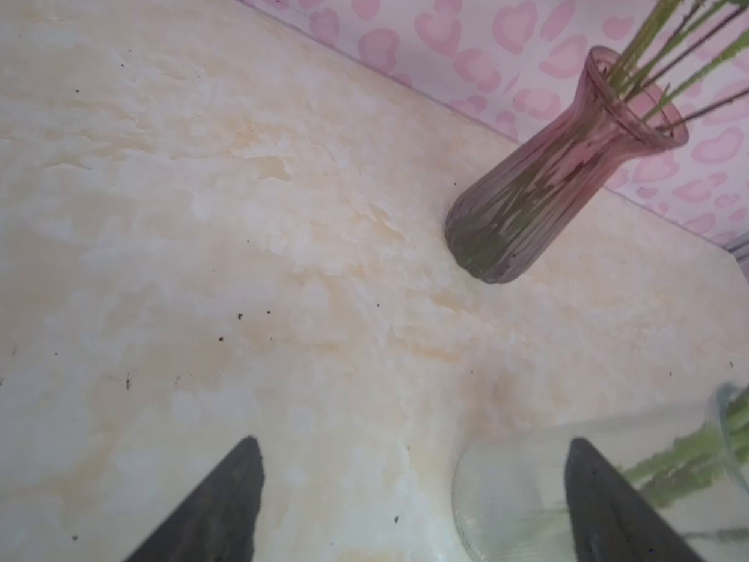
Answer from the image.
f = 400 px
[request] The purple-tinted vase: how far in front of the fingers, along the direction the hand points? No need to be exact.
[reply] About 28 centimeters.
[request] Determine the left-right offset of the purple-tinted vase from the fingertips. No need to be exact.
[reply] 10 centimeters right.
